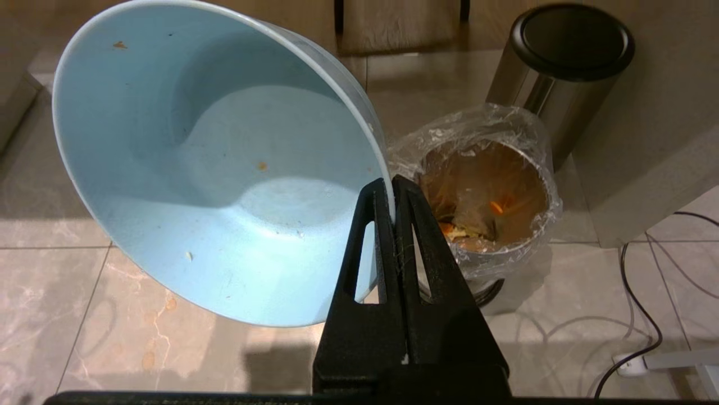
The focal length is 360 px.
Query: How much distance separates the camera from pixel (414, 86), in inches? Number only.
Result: 40.6
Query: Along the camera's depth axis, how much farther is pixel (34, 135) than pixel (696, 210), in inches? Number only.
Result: 9.6
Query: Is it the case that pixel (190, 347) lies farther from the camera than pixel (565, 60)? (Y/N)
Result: Y
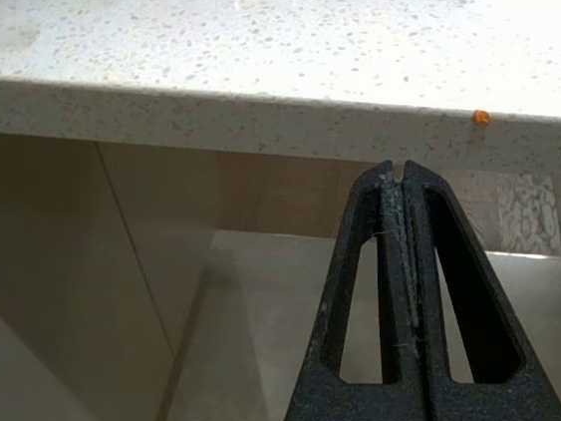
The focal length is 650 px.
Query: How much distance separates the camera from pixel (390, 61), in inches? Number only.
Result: 12.6
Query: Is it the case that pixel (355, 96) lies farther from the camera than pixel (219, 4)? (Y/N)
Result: N
